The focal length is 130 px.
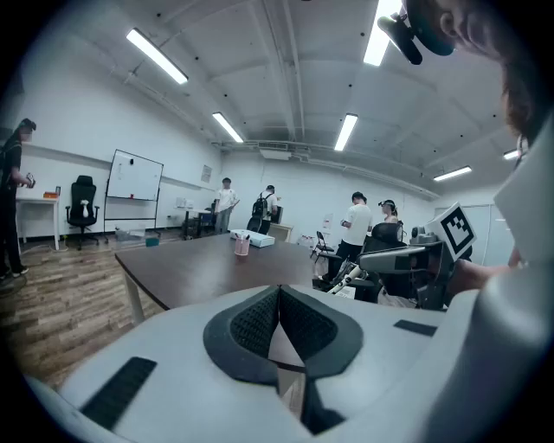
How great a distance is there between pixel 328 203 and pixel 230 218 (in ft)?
11.34

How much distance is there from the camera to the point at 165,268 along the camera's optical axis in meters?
0.40

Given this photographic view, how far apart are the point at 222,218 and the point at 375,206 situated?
4.69 m

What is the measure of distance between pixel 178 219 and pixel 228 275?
13.368ft

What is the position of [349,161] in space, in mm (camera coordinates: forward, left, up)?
(3831, -2356, 1977)

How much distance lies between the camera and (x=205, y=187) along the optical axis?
4197mm

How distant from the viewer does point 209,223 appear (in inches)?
174.25

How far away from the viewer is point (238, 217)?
15.071 ft

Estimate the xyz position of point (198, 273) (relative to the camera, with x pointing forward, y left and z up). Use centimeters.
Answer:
(44.4, 31.2, -20.9)

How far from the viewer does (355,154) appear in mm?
3629

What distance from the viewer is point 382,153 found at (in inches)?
128.72

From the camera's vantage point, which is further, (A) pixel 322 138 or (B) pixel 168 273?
(A) pixel 322 138

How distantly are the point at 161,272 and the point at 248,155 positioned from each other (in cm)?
494.9

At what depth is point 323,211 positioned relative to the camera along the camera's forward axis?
4031 millimetres

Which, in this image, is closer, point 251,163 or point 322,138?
point 322,138

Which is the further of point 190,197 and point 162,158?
point 190,197

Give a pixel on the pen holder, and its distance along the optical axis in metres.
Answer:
(242,246), 0.750 metres

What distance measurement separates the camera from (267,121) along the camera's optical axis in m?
3.02
